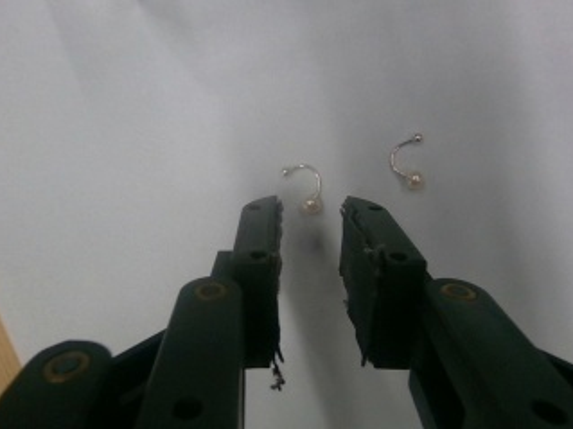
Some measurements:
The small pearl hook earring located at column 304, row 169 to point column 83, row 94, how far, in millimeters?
71

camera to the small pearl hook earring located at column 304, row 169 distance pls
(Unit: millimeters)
121

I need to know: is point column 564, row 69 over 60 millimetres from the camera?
yes

